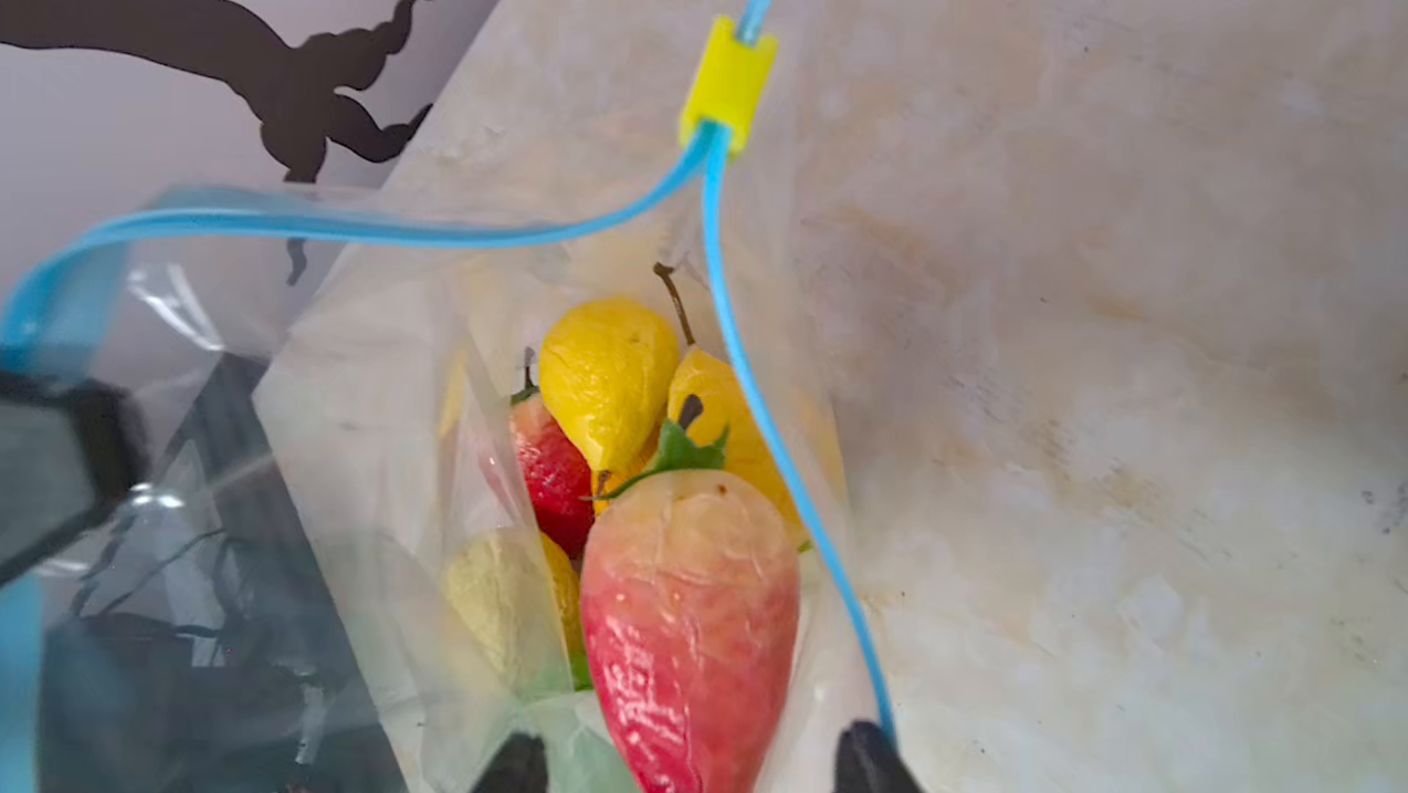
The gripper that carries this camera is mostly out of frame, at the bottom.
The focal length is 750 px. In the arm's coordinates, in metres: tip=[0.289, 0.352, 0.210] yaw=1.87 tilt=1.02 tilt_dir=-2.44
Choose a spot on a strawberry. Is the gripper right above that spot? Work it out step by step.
Strawberry: pixel (693, 655)
Going straight down, the gripper lands at: (1002, 729)
Offset right in the image ≈ -0.022 m
Offset up in the image ≈ 0.015 m
Image right, in the arm's axes = (cos(yaw), sin(yaw)) = (cos(1.87), sin(1.87)) = (-0.295, 0.956)
Image up, in the arm's axes = (-sin(yaw), cos(yaw)) = (-0.956, -0.295)
Move = offset right × image right + offset up × image up = -0.022 × (-0.295, 0.956) + 0.015 × (-0.956, -0.295) = (-0.008, -0.025) m
New position = tip + move = (0.289, 0.352) + (-0.008, -0.025) = (0.281, 0.327) m
Length of the move = √((-0.008)² + (-0.025)²) = 0.026 m
Lined up (within 0.02 m)? 0.026 ≥ 0.02, so no
